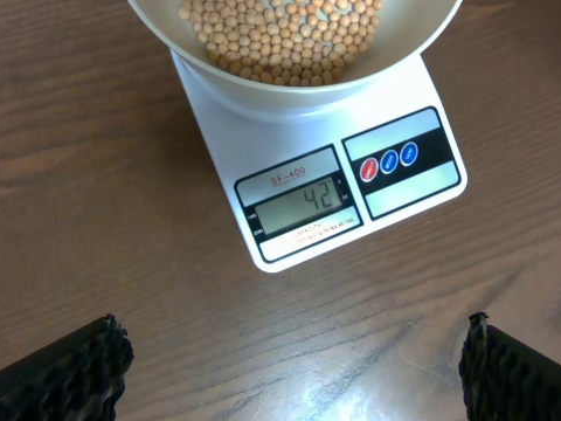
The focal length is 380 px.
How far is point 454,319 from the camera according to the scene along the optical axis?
0.25m

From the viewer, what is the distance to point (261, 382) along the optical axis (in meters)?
0.24

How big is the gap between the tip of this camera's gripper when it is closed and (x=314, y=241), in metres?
0.14

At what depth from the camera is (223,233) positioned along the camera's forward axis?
252mm

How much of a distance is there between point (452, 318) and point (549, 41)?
0.22 metres

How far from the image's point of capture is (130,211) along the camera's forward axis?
252 millimetres

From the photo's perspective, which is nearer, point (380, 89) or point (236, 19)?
point (236, 19)

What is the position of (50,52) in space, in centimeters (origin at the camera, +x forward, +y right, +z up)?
(26.2, -15.5, 10.7)

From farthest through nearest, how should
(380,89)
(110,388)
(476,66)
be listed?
(476,66), (380,89), (110,388)

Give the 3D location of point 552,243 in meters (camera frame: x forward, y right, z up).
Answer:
(0.256, 0.192, -0.024)

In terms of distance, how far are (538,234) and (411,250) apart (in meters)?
0.09

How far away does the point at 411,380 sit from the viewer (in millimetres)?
245

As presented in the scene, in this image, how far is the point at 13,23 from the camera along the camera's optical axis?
26.3 cm

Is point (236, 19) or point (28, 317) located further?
point (28, 317)

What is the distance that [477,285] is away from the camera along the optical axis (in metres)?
0.25

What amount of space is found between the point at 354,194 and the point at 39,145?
0.21 meters

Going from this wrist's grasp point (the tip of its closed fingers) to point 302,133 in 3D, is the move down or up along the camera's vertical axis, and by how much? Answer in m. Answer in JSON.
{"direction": "up", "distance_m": 0.082}

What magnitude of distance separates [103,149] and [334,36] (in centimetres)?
16.5

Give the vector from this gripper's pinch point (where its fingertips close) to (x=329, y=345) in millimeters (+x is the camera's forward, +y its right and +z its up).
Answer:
(151, 28, -54)

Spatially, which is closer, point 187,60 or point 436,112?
point 187,60

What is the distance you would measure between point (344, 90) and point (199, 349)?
0.18 m

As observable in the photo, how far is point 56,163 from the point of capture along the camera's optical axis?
10.01 inches

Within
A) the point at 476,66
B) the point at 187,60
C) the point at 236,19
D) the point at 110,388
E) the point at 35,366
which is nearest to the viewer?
the point at 35,366

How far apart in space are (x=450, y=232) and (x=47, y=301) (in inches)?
10.53

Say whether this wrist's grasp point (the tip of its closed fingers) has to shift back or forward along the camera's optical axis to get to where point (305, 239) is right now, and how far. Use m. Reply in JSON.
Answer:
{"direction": "forward", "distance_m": 0.142}

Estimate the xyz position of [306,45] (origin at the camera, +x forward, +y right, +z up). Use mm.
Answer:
(223, 16, 98)

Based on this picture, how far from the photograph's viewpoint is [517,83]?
268 millimetres
